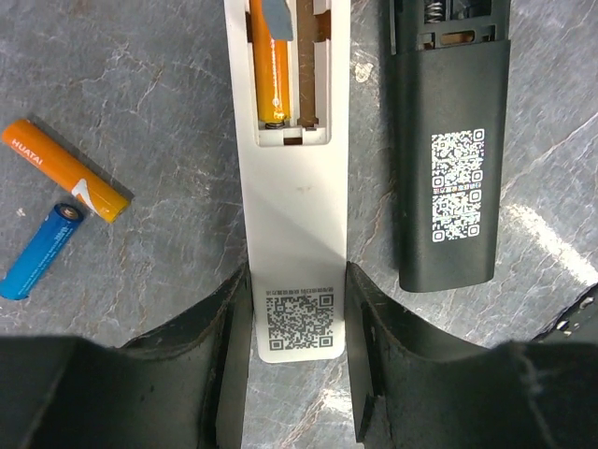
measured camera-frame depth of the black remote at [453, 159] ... 5.0 inches.
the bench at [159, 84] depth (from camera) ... 4.9 inches.
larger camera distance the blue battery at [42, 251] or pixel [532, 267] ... Pixel [532, 267].
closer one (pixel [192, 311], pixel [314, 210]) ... Pixel [192, 311].
